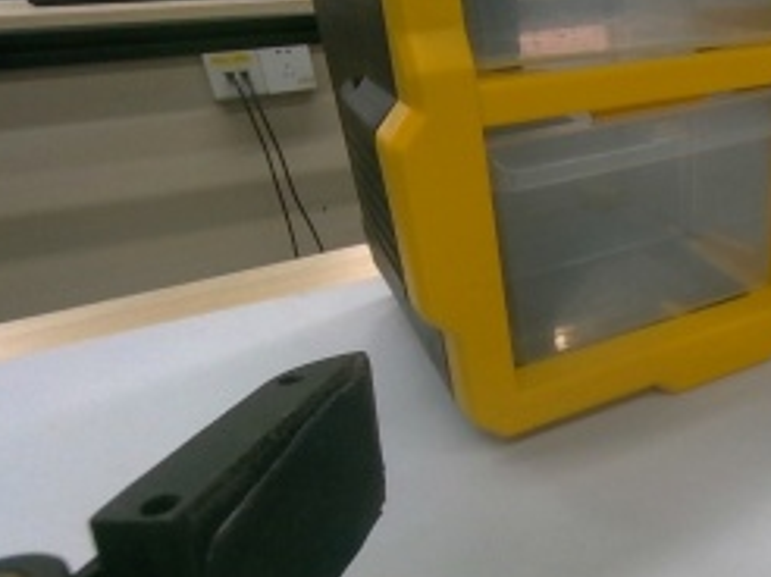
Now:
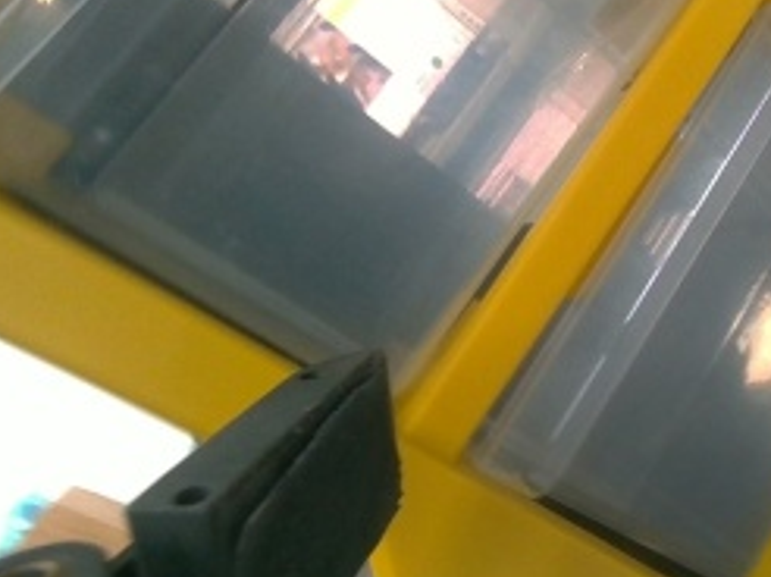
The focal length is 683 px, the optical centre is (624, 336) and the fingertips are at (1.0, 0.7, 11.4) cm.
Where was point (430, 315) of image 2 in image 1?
[521, 44]
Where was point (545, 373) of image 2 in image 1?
[546, 138]
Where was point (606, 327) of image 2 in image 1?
[596, 147]
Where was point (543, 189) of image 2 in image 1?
[637, 51]
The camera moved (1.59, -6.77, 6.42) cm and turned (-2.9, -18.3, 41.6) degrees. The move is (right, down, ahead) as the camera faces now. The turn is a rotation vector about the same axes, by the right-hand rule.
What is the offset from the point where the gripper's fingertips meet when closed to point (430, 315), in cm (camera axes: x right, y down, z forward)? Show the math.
In image 1: (521, 44)
Lens distortion: small
Without the rotation = (521, 44) rotated by (2.9, 18.3, -41.6) degrees = (545, 84)
Parallax in y = 84 − 315 = -231 px
Pixels from centre = 84 − 336 = -252 px
Depth = (focal length × move down − pixels from centre × move ahead) ÷ parallax = (683 × (-6.77) − (-252) × 6.42) ÷ (-231) = (-4623.91 − (-1617.84)) ÷ (-231) = -3006.07 ÷ (-231) = 13.0 cm
Right of the camera = (x − centre x) × depth ÷ focal length = (430 − 624) × 13.0 ÷ 683 = -3.7 cm
Down from the camera = (y − centre y) × depth ÷ focal length = (315 − 336) × 13.0 ÷ 683 = -0.4 cm
Offset = (right, down, depth) − fingertips = (-3.7, -0.4, 13.0) − (1.0, 0.7, 11.4) = (-4.7, -1.1, 1.6) cm
Would the fingertips close on that exact spot? no
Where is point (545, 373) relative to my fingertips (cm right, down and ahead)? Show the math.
In image 1: (546, 138)
Lens distortion: small
Without the rotation = (546, 138) rotated by (2.9, 18.3, -41.6) degrees = (623, 133)
Parallax in y = 133 − 373 = -240 px
Pixels from centre = 133 − 336 = -203 px
Depth = (focal length × move down − pixels from centre × move ahead) ÷ parallax = (683 × (-6.77) − (-203) × 6.42) ÷ (-240) = (-4623.91 − (-1303.26)) ÷ (-240) = -3320.65 ÷ (-240) = 13.8 cm
Right of the camera = (x − centre x) × depth ÷ focal length = (545 − 624) × 13.8 ÷ 683 = -1.6 cm
Down from the camera = (y − centre y) × depth ÷ focal length = (373 − 336) × 13.8 ÷ 683 = 0.7 cm
Offset = (right, down, depth) − fingertips = (-1.6, 0.7, 13.8) − (1.0, 0.7, 11.4) = (-2.6, 0.0, 2.4) cm
Would the fingertips close on that exact spot? no
